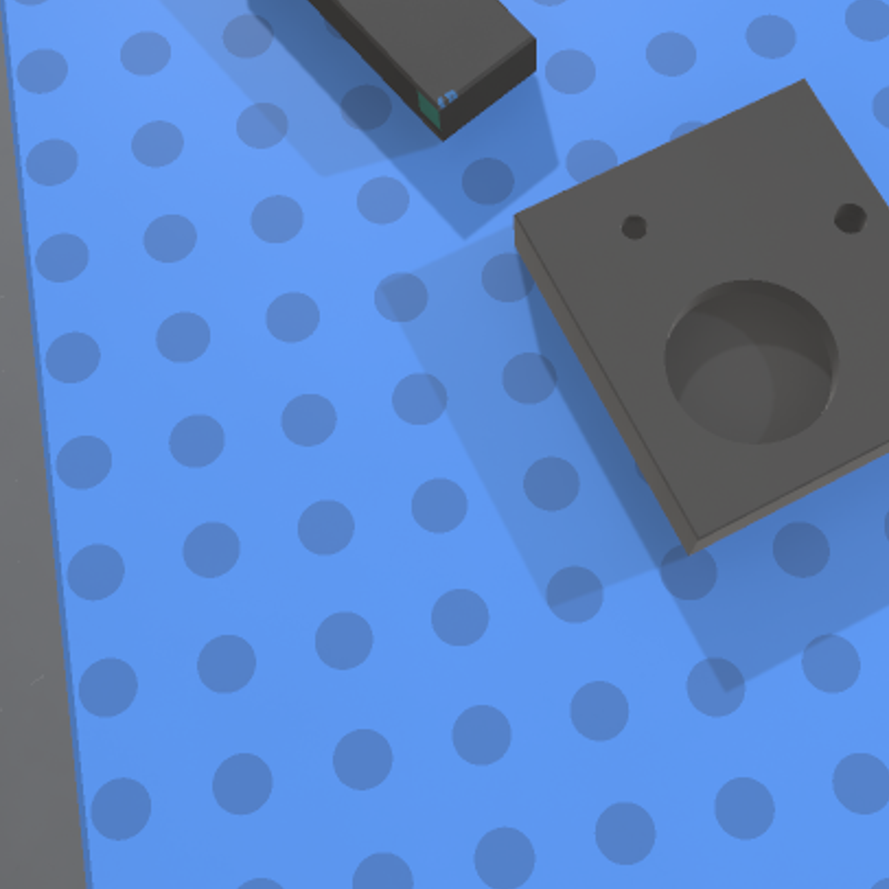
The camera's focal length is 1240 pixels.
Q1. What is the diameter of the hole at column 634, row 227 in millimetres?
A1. approximately 6 mm

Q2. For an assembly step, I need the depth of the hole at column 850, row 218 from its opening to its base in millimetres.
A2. approximately 7 mm

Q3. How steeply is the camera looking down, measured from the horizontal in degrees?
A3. approximately 73 degrees

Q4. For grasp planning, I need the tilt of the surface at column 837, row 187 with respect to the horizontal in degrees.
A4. approximately 0 degrees

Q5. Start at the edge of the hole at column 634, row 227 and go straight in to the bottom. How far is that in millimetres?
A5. approximately 3 mm

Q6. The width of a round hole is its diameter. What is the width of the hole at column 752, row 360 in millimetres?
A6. approximately 38 mm

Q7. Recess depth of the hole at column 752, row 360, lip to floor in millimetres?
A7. approximately 7 mm

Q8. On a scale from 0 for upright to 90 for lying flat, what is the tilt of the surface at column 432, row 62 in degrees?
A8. approximately 90 degrees

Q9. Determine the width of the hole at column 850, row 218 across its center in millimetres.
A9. approximately 7 mm

